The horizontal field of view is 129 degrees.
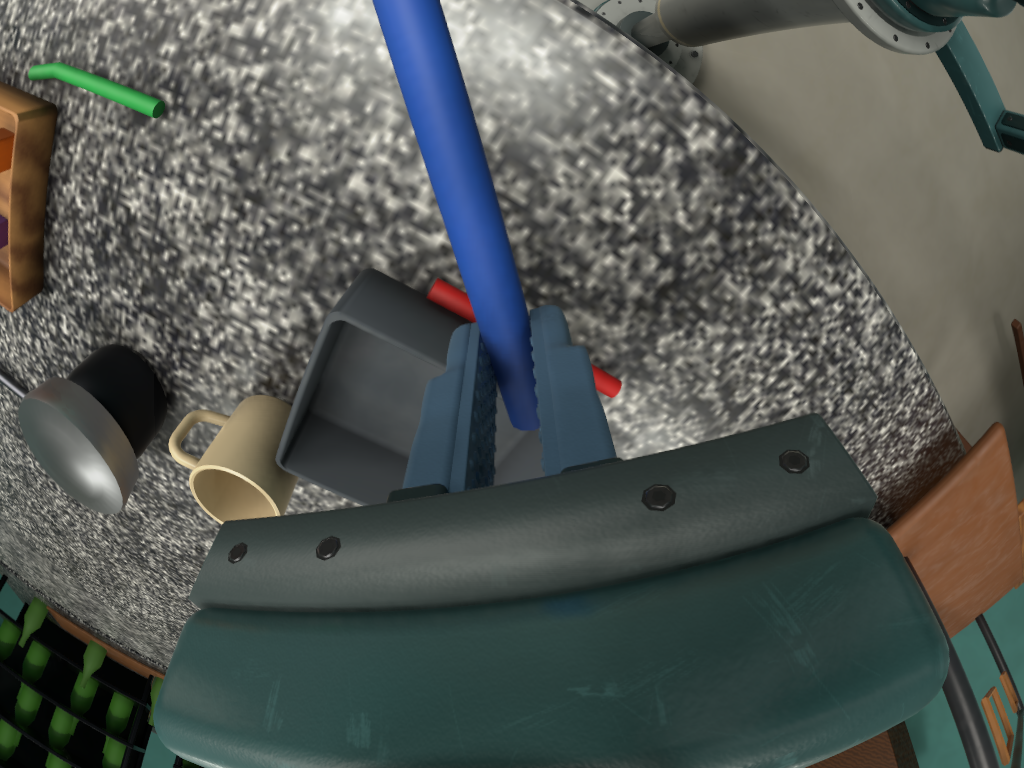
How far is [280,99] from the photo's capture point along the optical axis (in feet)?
0.75

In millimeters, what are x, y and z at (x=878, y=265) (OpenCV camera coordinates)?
(1290, -417, 1203)

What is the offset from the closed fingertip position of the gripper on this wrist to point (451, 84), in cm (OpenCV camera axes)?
(-1.5, -5.7, -5.9)

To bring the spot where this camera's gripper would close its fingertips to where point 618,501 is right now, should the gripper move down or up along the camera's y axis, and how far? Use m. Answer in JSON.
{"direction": "down", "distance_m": 0.031}

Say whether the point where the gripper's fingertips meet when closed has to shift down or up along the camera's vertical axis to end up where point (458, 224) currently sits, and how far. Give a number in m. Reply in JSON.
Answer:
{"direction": "up", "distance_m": 0.027}

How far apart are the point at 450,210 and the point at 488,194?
1.1 centimetres

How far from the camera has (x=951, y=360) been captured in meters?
1.42

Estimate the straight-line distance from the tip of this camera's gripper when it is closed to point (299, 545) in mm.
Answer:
101

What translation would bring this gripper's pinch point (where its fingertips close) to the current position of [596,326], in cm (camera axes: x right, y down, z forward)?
(6.2, -2.8, 17.8)

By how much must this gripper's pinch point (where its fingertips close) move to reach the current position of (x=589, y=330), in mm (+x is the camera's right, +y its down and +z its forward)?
(57, -25, 180)

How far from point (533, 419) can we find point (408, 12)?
12.7 centimetres

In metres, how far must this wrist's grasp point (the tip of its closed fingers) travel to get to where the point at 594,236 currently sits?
0.17

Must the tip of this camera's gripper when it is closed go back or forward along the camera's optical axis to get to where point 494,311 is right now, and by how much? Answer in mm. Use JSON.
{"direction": "back", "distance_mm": 24}

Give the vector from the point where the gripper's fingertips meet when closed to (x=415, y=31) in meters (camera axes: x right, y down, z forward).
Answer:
(-0.023, -0.068, -0.070)

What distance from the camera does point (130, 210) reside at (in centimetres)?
25.8

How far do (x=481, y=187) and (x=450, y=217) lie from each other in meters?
0.01

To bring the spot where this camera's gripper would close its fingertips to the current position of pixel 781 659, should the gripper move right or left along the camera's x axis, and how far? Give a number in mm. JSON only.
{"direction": "right", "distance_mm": 27}

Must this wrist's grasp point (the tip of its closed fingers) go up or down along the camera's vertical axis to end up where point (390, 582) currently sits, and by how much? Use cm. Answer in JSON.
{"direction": "down", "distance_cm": 4.2}

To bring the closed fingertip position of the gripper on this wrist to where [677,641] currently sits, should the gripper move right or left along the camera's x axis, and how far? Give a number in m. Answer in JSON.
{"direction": "right", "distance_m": 0.017}

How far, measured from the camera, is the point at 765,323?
12.87 inches
